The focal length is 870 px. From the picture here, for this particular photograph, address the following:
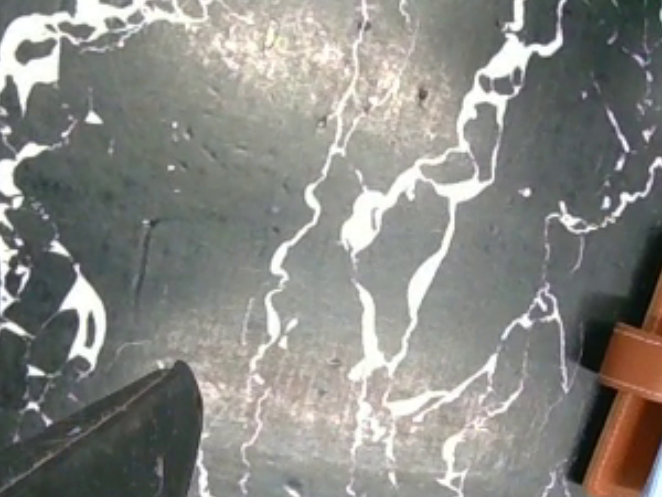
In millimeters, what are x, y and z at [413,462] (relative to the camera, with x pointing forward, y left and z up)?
(294, -29, -74)

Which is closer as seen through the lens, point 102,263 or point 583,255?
point 102,263

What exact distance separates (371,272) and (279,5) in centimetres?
8.7

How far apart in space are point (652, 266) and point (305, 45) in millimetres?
147

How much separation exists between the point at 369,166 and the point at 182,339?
0.079 meters

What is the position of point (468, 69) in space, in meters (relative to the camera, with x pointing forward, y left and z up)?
(0.281, -0.045, 0.058)

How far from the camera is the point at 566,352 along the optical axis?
0.302m

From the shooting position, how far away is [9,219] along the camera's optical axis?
25.7cm

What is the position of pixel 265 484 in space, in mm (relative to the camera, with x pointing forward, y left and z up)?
(284, 20, -77)

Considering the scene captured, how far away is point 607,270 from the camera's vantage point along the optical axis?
302 millimetres

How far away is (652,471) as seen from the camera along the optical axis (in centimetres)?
28.7

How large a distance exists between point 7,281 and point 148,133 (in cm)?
5.7

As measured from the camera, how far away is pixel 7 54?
25.1cm

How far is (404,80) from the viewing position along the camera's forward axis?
0.906 feet

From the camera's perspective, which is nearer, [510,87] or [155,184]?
[155,184]

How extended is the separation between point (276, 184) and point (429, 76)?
2.35 inches

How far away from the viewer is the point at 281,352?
0.279m

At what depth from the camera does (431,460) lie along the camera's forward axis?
0.296 m

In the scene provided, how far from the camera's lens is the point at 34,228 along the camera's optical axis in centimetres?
25.9

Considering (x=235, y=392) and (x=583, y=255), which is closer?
(x=235, y=392)

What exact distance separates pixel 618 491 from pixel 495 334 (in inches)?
3.00
